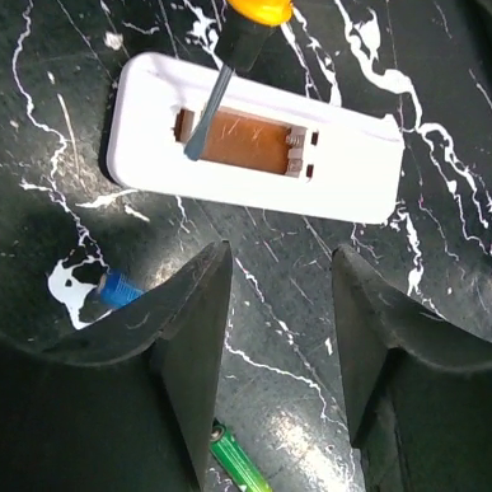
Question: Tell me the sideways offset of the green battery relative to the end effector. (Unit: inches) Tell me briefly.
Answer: From here, 0.9 inches to the left.

